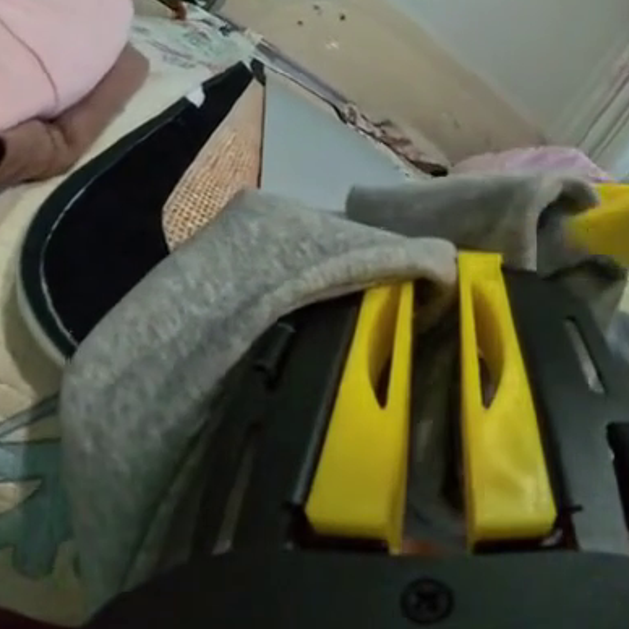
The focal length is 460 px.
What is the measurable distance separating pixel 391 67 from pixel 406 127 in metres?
0.707

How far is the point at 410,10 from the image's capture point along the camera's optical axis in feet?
9.595

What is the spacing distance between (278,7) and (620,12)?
3.046m

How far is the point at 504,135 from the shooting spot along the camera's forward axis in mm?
3391

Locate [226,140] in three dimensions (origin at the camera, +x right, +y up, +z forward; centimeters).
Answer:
(-15.3, 27.5, 71.1)

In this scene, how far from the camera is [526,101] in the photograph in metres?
3.313

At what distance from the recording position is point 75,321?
0.860ft

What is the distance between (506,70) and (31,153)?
3.873 metres

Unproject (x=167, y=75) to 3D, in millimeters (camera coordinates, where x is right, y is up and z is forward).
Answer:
(-313, 451, 816)

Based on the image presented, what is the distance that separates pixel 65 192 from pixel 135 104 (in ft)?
1.096

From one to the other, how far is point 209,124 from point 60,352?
590 millimetres

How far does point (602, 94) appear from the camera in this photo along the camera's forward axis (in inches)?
111.45

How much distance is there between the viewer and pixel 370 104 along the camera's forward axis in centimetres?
317.6

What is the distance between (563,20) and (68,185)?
4174 mm

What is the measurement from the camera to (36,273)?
26.6 cm

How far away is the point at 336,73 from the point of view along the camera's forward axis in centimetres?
306.2

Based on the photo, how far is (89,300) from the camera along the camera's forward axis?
0.279 metres

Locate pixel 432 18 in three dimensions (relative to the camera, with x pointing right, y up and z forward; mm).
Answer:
(814, 2288, 2964)
